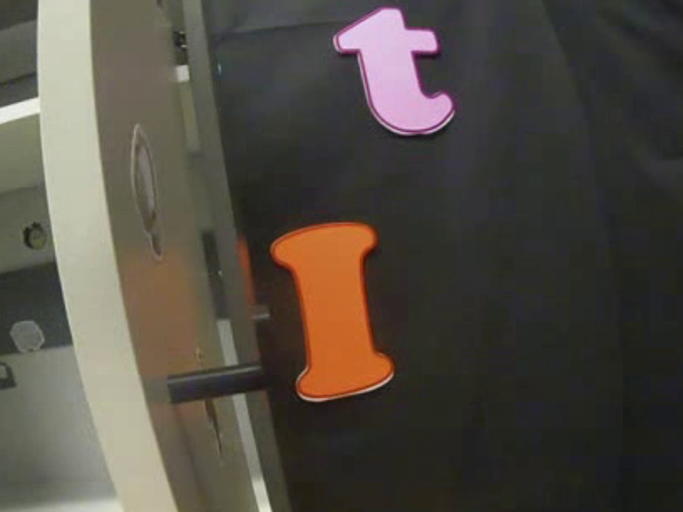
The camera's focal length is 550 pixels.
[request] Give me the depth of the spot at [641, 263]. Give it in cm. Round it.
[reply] About 98 centimetres.
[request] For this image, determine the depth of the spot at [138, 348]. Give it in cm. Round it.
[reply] About 14 centimetres.
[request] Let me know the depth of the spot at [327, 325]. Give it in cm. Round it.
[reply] About 89 centimetres.
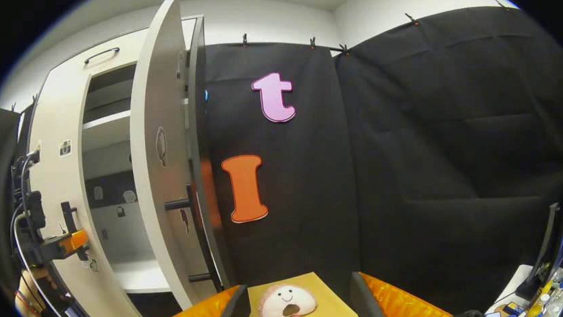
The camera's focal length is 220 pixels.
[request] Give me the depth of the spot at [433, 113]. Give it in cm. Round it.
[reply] About 77 centimetres.
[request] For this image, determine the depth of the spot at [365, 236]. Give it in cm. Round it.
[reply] About 108 centimetres.
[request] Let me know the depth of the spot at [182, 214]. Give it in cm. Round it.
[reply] About 27 centimetres.
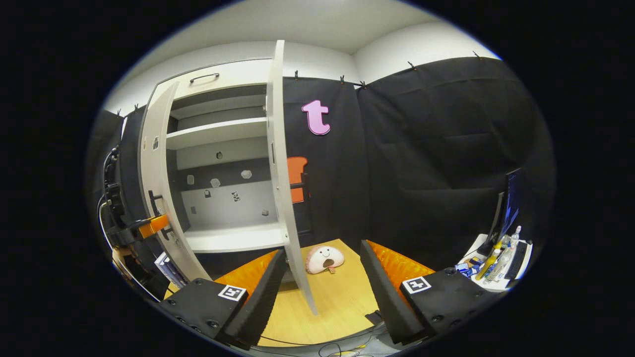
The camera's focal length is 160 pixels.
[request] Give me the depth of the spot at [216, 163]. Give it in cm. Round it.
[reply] About 66 centimetres.
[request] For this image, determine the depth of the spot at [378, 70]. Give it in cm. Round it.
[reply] About 103 centimetres.
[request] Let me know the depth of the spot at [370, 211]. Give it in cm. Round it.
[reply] About 131 centimetres.
